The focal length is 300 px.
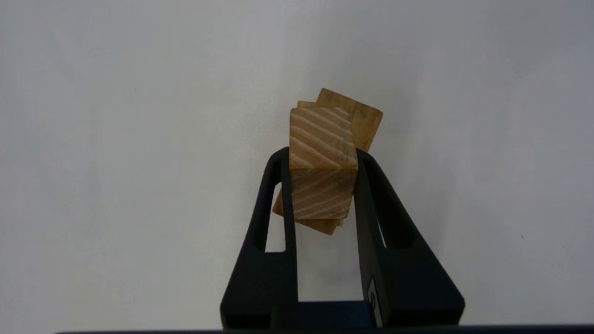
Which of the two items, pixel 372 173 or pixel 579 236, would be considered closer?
pixel 372 173

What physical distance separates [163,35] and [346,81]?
10.4cm

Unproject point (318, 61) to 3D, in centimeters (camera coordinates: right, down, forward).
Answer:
(0.9, -6.1, 16.5)

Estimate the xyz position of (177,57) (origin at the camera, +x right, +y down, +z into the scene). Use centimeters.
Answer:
(-6.8, -6.2, 16.4)

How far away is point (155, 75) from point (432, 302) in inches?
6.63

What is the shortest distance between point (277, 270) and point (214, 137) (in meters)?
0.110

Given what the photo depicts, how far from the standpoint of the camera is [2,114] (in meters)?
0.164

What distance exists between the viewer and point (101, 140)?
167mm

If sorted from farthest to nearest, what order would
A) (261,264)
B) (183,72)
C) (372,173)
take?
(183,72) → (372,173) → (261,264)

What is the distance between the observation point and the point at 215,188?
0.559 feet

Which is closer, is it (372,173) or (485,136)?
(372,173)

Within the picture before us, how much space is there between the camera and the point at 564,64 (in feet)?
0.556

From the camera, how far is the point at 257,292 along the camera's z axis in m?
0.071

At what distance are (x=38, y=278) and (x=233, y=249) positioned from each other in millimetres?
115

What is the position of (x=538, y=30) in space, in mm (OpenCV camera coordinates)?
(134, -79, 167)

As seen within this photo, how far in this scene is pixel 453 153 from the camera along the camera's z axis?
0.172m

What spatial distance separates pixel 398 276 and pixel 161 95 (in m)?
0.153

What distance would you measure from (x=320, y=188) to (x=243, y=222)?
71mm

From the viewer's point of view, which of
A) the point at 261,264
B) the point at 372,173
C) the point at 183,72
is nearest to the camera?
the point at 261,264

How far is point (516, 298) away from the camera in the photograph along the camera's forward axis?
0.591ft

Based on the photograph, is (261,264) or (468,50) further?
(468,50)

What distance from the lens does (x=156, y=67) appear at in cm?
16.4

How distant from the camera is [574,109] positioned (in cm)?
17.2
